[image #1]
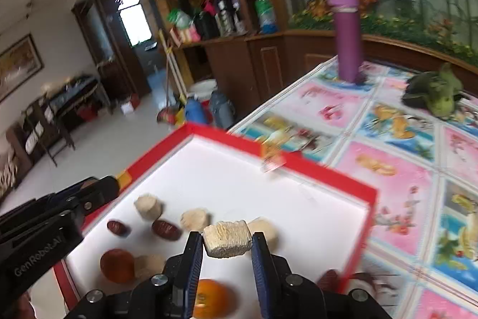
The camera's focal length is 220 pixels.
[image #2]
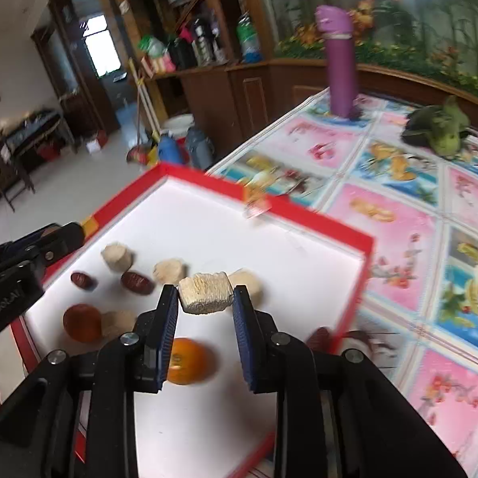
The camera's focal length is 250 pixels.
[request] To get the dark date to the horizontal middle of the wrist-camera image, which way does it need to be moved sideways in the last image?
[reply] left
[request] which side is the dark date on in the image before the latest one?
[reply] right
